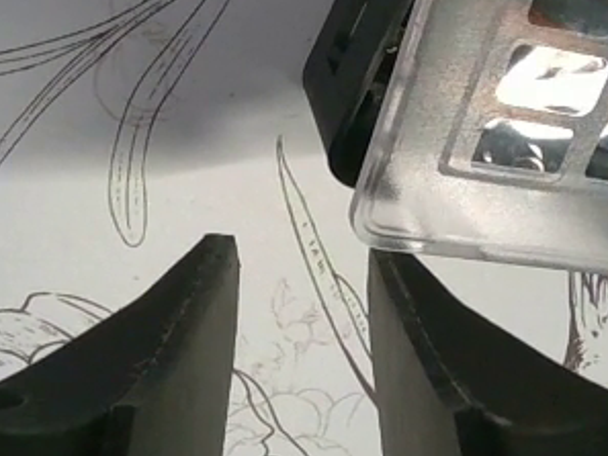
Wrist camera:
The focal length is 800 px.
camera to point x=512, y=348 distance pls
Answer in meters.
0.093

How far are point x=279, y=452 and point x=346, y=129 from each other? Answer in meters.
0.117

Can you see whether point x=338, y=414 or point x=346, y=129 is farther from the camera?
point x=338, y=414

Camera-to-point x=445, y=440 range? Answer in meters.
0.058

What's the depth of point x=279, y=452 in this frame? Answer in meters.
0.220

